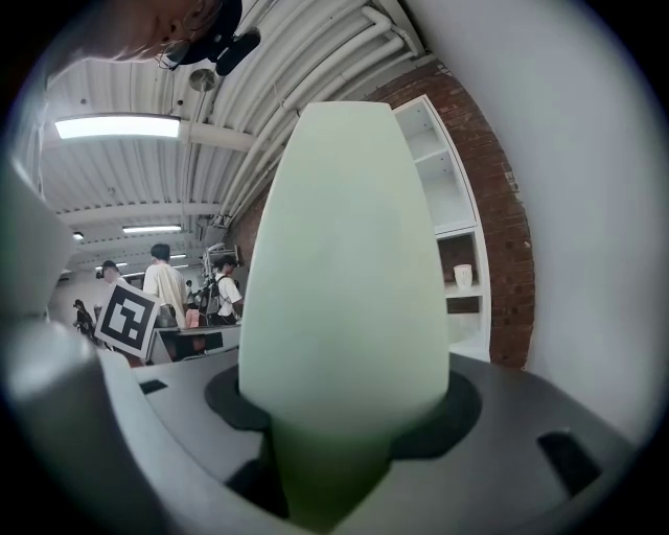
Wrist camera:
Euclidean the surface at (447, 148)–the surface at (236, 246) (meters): 3.73
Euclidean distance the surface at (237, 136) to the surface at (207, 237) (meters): 3.29
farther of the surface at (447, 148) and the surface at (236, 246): surface at (236, 246)
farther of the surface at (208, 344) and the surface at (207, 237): surface at (207, 237)
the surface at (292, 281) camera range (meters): 0.05
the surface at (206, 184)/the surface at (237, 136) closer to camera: surface at (237, 136)
